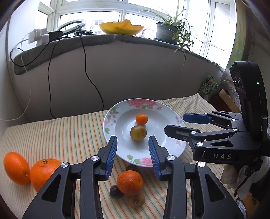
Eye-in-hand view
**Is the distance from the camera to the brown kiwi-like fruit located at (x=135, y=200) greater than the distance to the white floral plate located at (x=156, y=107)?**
no

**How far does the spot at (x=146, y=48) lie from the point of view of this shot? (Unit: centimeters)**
Maybe 36.4 cm.

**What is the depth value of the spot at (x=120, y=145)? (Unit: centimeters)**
I'd estimate 17.5 cm.

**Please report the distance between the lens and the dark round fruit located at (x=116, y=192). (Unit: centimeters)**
Maybe 11.3 cm.

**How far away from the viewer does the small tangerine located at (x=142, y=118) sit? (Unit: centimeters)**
I'd say 23.0 cm.

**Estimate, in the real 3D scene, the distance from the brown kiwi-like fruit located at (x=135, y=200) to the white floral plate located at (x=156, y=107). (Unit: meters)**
It comes to 0.215 m.

